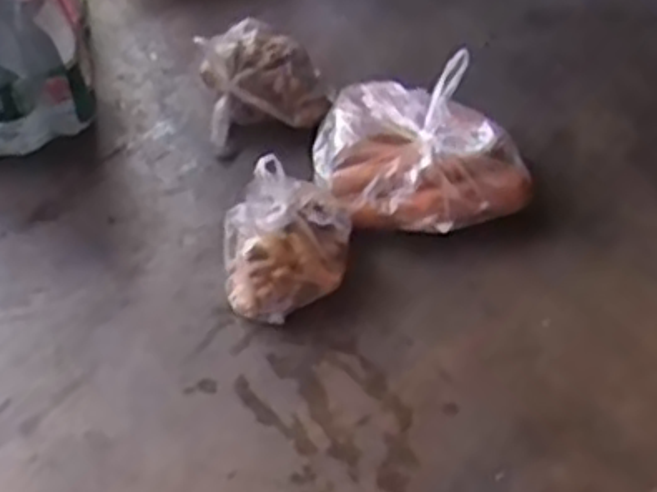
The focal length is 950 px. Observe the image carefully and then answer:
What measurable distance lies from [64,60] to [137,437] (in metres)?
0.487

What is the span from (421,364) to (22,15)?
62.2 cm

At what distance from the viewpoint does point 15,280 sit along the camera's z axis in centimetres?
112.2

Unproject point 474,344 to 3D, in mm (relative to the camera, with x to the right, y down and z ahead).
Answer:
(160, 108, 1066)

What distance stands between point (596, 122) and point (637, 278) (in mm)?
272

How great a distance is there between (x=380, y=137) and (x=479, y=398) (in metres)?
0.358

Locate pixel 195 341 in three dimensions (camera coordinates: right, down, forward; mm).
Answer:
(-149, 107, 1063)

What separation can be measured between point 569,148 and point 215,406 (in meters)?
0.574

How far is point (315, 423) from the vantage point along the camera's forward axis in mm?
1021

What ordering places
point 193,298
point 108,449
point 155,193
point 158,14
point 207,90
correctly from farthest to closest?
point 158,14 > point 207,90 > point 155,193 > point 193,298 > point 108,449

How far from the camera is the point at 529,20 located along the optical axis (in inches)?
56.12

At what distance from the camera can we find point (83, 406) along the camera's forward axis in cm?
102.5

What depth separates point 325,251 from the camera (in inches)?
43.20

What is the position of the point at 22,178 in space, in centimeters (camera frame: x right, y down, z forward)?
(-40.8, -9.0, 124.7)

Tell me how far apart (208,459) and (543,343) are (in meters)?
0.384

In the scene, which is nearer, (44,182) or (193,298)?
(193,298)

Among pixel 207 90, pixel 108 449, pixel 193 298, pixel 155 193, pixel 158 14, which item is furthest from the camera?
pixel 158 14

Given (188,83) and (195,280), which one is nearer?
(195,280)

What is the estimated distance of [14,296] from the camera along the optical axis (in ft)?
3.633

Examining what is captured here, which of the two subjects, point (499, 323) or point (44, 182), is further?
point (44, 182)

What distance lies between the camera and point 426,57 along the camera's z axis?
1423mm

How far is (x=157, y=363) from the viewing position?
105.0 cm

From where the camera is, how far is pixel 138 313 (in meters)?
1.082
